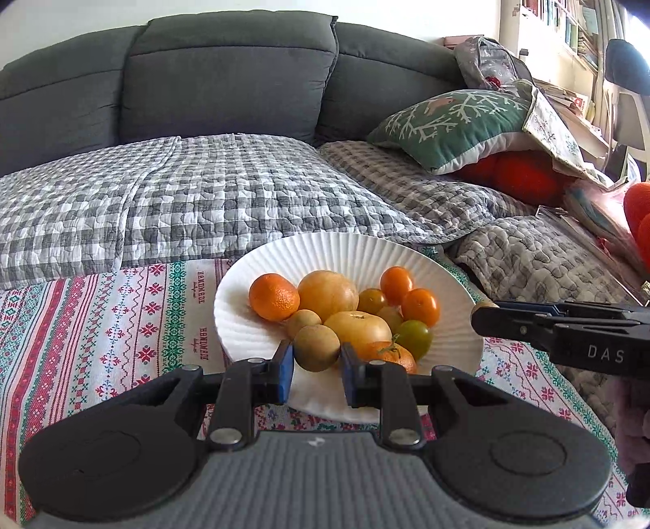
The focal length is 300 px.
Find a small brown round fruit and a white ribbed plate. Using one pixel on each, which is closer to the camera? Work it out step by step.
Small brown round fruit: at (317, 347), depth ≈ 15.1 cm
White ribbed plate: at (349, 256), depth ≈ 30.7 cm
Depths: 15.1 < 30.7
Closer: small brown round fruit
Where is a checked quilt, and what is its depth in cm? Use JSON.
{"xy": [183, 195], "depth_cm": 32.8}
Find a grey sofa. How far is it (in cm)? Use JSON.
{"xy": [228, 77], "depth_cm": 62.7}
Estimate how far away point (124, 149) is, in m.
0.564
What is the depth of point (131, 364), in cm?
19.9
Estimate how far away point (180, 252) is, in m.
0.304
